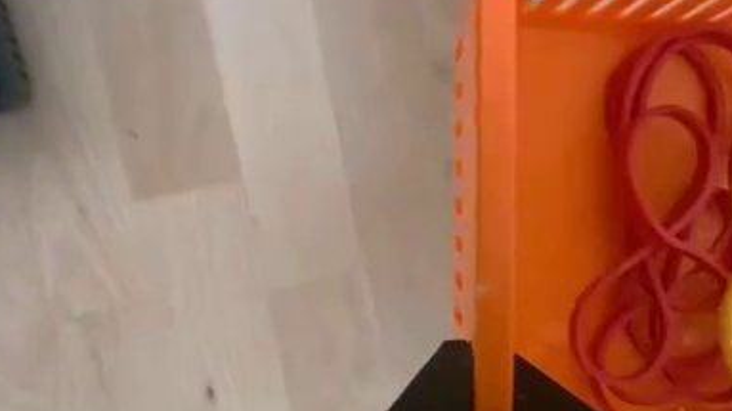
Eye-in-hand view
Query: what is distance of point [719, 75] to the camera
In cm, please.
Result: Its depth is about 22.2cm.
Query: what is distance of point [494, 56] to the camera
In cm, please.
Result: Somewhere near 8.2cm.
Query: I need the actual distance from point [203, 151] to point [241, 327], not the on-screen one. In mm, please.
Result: roughly 81mm
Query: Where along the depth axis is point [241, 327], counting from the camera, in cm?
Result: Depth: 28.5cm.
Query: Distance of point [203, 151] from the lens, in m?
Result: That's 0.283m.
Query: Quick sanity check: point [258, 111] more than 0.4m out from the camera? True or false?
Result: False
